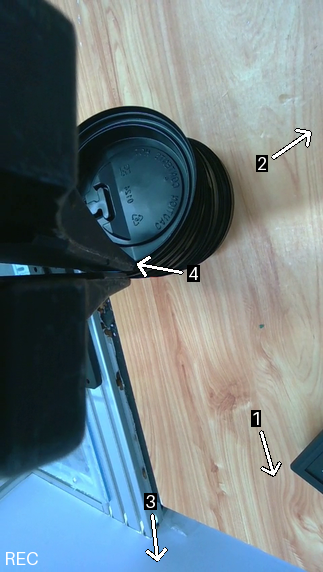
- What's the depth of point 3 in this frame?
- 13.8 inches.
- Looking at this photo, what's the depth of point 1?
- 9.6 inches.
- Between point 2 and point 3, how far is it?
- 18.7 inches.
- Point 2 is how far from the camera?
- 6.6 inches.
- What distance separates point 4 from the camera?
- 6.2 inches.
